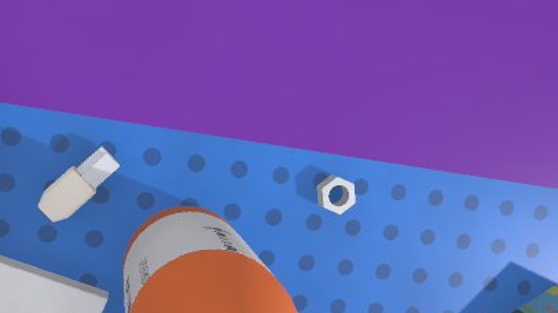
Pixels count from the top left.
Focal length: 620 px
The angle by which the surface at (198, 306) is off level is 60°.
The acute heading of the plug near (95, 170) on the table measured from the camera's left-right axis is 40°.
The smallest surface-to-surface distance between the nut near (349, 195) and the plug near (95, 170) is 3.7 inches.
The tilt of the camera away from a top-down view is 16°.
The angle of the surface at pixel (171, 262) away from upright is 0°.
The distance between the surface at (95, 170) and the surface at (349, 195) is 4.7 inches.
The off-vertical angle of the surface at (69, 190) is 90°.
